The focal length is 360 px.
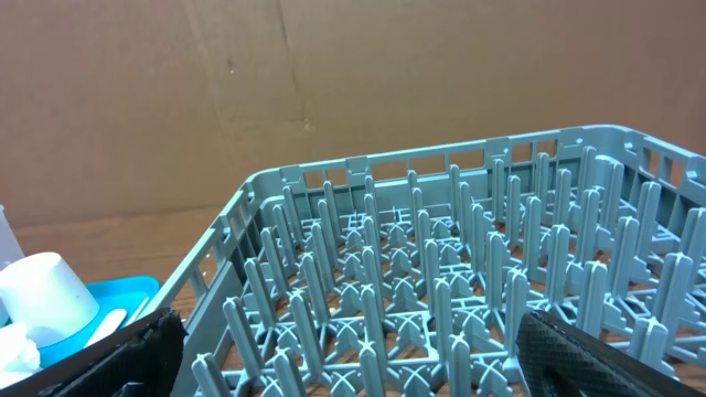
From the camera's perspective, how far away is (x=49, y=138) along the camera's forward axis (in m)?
0.662

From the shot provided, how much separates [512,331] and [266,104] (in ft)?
1.595

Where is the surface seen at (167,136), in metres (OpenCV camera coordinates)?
(-0.325, -0.109, 0.635)

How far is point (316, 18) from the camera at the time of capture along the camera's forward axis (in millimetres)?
527

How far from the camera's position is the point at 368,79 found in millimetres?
558

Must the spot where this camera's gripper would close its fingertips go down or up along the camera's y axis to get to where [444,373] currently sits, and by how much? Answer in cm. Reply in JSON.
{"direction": "down", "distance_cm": 9.9}

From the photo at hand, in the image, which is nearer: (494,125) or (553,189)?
(553,189)

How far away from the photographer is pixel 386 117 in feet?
1.902

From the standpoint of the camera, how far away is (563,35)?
50.5 cm

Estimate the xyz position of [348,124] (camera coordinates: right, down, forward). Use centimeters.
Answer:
(-0.3, -12.1, 59.1)

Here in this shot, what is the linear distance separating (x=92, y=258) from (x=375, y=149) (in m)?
0.496

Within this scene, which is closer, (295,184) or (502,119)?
(295,184)

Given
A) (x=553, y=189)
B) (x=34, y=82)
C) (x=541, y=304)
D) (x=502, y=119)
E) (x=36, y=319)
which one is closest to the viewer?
(x=541, y=304)

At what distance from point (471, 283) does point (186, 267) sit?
0.278 meters

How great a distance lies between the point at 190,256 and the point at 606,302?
1.199 ft

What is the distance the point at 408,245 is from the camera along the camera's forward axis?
445 millimetres

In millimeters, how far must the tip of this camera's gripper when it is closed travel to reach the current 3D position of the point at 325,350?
246

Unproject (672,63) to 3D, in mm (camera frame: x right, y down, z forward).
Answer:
(461, -191, 507)

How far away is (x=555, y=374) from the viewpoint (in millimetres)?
79

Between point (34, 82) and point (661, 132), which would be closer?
point (661, 132)

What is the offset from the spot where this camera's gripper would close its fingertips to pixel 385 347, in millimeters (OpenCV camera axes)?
(30, 90, 200)

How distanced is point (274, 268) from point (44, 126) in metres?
0.585

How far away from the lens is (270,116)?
59.8 centimetres

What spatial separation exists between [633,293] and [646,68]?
0.376m

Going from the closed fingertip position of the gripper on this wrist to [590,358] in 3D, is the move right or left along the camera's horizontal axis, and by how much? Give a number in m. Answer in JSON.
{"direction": "right", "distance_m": 0.046}

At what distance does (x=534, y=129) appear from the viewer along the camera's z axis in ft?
1.854

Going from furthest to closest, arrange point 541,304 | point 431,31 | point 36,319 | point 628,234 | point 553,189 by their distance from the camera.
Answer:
1. point 431,31
2. point 553,189
3. point 36,319
4. point 541,304
5. point 628,234
